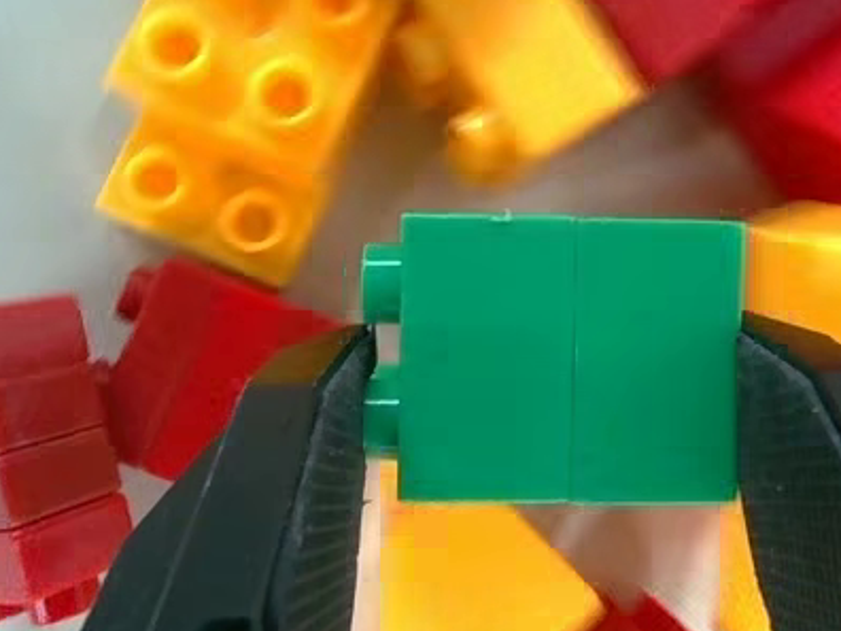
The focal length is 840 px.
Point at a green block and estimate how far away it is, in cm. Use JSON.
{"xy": [659, 281], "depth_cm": 9.4}
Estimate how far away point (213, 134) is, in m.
0.11
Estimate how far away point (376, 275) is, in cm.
9.8
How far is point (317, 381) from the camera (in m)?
0.08
